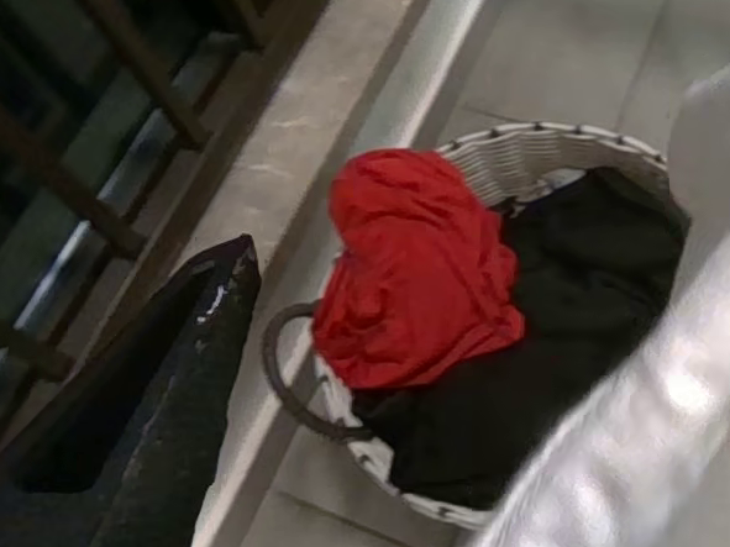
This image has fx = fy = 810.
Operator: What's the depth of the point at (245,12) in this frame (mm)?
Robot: 819 millimeters
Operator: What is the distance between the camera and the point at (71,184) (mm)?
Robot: 715 millimeters
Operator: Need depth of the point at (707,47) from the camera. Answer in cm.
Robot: 112.2 centimeters
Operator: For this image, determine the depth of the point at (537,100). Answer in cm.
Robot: 115.7 centimeters
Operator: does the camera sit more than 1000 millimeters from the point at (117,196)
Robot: no
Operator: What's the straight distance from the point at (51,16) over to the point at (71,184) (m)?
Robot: 0.135 meters
